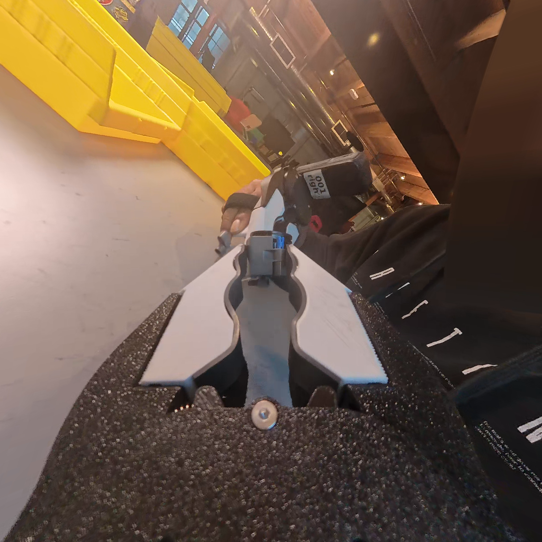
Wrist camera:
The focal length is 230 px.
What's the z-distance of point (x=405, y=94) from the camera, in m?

3.373

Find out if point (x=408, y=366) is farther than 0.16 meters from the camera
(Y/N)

N

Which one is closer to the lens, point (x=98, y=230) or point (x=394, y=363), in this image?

point (x=394, y=363)

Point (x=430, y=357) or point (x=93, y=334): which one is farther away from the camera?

point (x=430, y=357)

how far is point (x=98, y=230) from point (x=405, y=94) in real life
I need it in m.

4.623

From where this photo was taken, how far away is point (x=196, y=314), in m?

0.085

